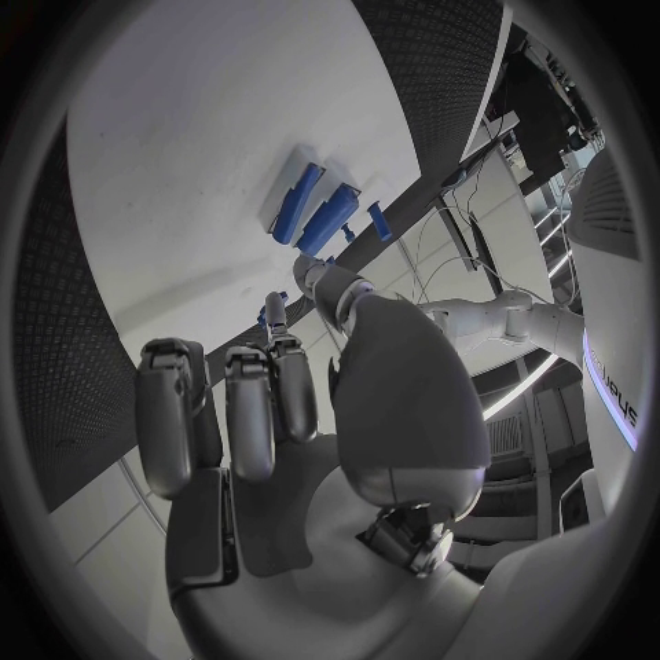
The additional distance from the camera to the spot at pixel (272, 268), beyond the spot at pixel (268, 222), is 100 millimeters.
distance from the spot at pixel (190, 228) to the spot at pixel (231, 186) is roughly 32 millimeters
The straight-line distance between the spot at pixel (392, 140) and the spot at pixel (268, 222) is 135 millimeters.
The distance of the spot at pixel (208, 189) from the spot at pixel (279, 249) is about 121 millimeters.
